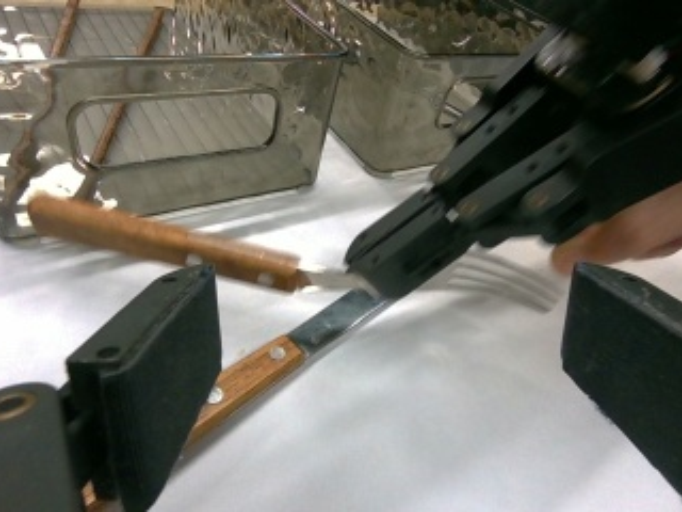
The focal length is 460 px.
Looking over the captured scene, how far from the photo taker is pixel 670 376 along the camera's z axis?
67 mm

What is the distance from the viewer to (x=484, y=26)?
0.380m

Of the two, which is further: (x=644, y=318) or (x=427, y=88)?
(x=427, y=88)

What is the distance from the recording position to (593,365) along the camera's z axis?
0.274 feet

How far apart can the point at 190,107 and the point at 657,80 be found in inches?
9.66

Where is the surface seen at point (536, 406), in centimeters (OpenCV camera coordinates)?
(8.0, 6.2, 18.6)

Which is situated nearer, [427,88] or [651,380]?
[651,380]

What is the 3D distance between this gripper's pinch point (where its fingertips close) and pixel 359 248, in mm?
62

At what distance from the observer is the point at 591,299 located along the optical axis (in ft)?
0.269

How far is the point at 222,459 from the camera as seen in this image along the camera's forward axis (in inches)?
5.77

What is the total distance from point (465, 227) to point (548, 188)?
2.9 cm

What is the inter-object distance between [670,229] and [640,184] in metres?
0.040

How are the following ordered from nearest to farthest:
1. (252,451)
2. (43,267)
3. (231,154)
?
(252,451) → (43,267) → (231,154)

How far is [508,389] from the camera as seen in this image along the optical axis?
19.0cm

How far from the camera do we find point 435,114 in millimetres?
269

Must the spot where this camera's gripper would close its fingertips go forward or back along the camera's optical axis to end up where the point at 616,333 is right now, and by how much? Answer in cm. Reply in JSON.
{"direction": "back", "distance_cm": 3.6}

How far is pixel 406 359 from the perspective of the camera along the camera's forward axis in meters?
0.190

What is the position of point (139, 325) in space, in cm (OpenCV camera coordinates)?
(-3.1, 1.1, 7.2)

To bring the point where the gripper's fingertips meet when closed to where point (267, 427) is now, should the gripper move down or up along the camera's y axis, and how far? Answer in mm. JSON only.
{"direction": "down", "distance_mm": 51}

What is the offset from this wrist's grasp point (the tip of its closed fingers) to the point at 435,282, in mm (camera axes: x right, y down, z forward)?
(34, 6, 114)

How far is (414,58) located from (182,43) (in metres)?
0.209

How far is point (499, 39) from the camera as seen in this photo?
36.9 cm

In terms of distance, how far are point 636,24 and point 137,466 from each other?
6.17 inches

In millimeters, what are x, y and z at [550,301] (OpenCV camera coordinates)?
(109, 24, 235)

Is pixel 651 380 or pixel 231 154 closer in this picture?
pixel 651 380

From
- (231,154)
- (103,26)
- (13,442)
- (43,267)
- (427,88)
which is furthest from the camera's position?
(103,26)

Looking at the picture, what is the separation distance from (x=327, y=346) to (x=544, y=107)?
0.120 metres
